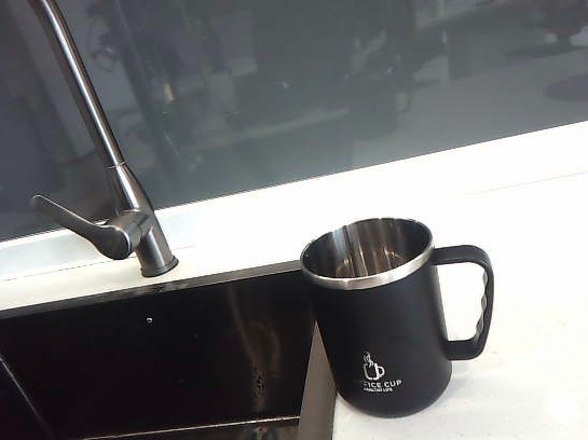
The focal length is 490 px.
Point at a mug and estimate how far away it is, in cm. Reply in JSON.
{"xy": [371, 334], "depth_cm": 28.5}
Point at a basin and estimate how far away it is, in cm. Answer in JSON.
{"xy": [153, 399], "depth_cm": 62.2}
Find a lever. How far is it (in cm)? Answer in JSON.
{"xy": [114, 237], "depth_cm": 53.7}
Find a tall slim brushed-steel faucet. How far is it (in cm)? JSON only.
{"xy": [134, 229], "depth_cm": 56.1}
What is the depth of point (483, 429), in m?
0.297
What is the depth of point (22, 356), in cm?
61.6
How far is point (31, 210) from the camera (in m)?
0.702
